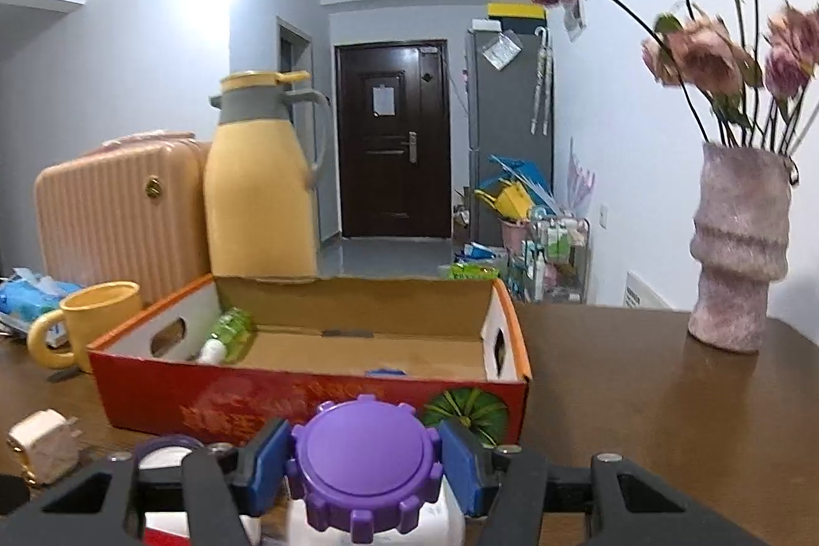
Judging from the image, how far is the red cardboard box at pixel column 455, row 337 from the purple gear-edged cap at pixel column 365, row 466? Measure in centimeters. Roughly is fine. 38
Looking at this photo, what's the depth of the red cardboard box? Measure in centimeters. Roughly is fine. 49
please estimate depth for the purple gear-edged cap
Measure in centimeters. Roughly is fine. 13
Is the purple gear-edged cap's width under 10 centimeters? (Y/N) Y
